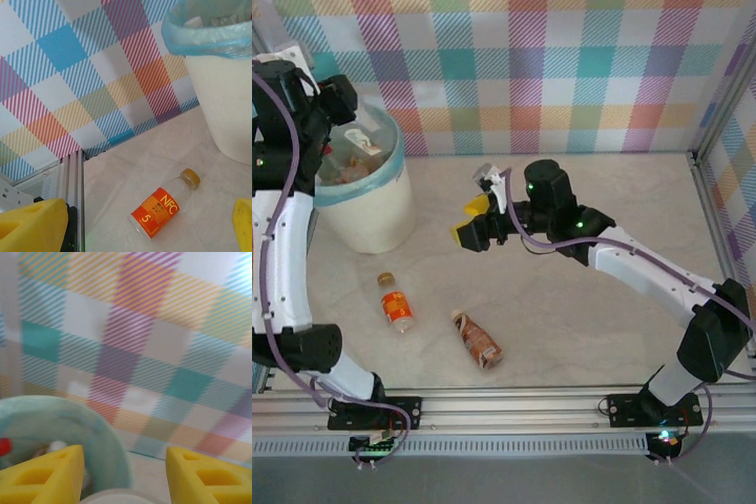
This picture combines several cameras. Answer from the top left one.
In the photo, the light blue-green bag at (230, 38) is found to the right of the gripper.
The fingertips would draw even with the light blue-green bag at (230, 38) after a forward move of 7.9 inches.
